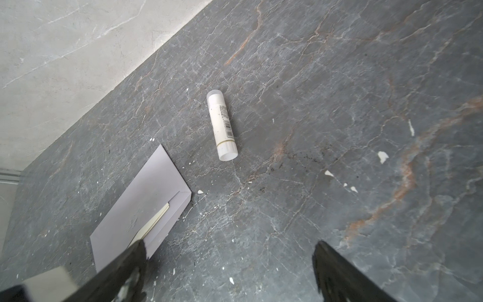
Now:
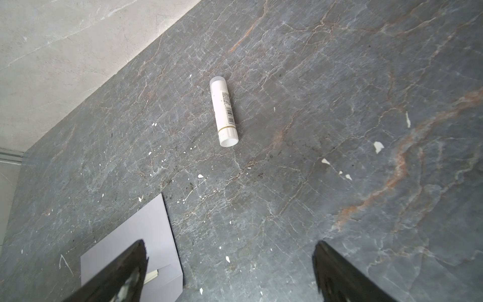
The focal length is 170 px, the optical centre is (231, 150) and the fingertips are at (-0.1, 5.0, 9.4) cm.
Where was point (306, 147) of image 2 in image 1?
[308, 159]
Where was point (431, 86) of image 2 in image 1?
[432, 93]
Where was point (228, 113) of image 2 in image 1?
[227, 127]
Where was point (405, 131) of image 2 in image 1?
[410, 140]
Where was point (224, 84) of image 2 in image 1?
[221, 98]
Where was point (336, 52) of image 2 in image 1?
[332, 61]
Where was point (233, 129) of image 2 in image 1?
[232, 143]
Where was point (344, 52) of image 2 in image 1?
[341, 62]
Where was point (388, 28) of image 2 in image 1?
[383, 36]
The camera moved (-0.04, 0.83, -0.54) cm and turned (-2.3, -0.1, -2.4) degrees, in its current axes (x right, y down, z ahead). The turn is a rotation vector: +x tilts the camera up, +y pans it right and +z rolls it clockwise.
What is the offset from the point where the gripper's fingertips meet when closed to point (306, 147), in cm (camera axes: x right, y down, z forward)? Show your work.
Match in image 1: (308, 159)
Lens distortion: small
Corrected for the turn = (308, 159) rotated by (2.3, 0.1, 2.4) degrees = (308, 155)
Disparity in y = 155 - 147 = 8 px, too small to triangulate
Estimated depth ≈ 19.3 cm
Right of the camera = (x - centre x) × depth / focal length = (306 - 231) × 19.3 / 170 = 8.5 cm
Down from the camera = (y - centre y) × depth / focal length = (147 - 150) × 19.3 / 170 = -0.3 cm
From the fingertips = (right, down, depth) - fingertips = (8.5, -0.3, 19.3) - (-0.1, 5.0, 9.4) = (8.6, -5.3, 9.9) cm
Would the fingertips close on that exact spot? no
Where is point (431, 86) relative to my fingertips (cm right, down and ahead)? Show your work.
Match in image 1: (432, 93)
Lens distortion: small
Corrected for the turn = (432, 93) rotated by (2.3, 0.1, 2.4) degrees = (438, 94)
Disparity in y = 94 - 86 = 8 px, too small to triangulate
Estimated depth ≈ 15.8 cm
Right of the camera ≈ 18.7 cm
Down from the camera ≈ -5.6 cm
From the fingertips = (right, down, depth) - fingertips = (18.7, -5.6, 15.8) - (-0.1, 5.0, 9.4) = (18.8, -10.6, 6.4) cm
Would the fingertips close on that exact spot? no
